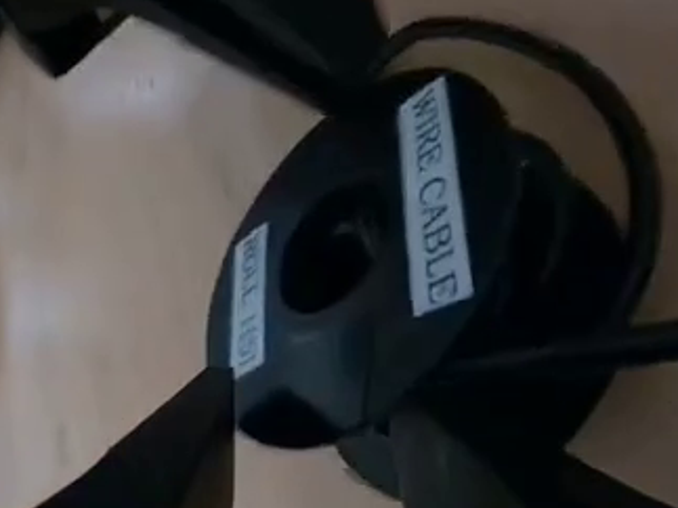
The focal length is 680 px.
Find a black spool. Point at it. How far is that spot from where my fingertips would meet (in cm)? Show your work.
Where the fingertips would meet: at (323, 399), depth ≈ 11.0 cm
Black spool: at (351, 351), depth ≈ 10.2 cm
Ahead = object depth − fingertip depth = 10.2 − 11.0 = -0.8 cm
Right of the fingertips ≈ 0.4 cm
Down from the fingertips ≈ -0.8 cm
Straight-line distance = √(ahead² + right² + down²) = √((-0.8)² + 0.4² + (-0.8)²) = 1.2 cm
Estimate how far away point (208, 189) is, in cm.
21.6
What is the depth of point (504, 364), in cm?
9.2
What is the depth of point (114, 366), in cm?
24.5
